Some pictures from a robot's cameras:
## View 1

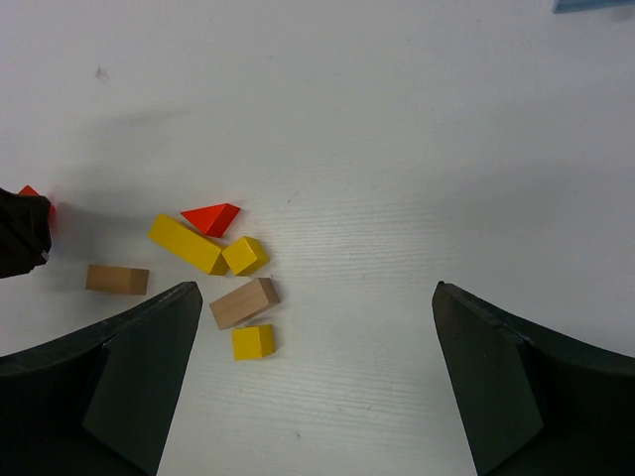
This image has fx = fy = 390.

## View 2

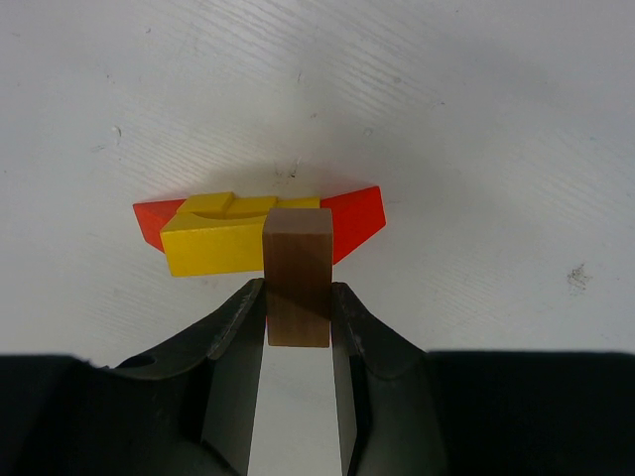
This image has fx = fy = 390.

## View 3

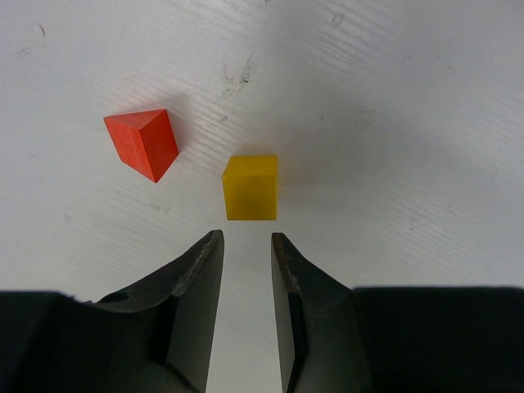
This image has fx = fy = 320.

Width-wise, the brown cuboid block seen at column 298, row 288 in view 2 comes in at 2.5 centimeters.
